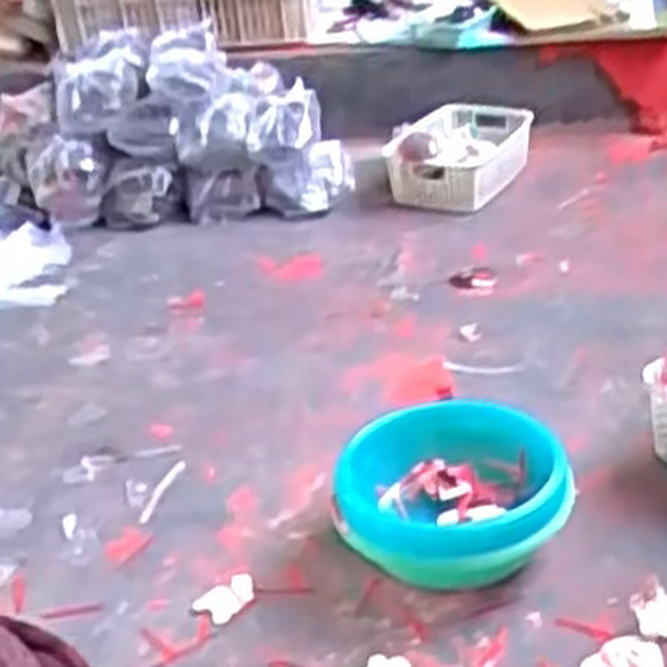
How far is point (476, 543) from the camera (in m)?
1.119
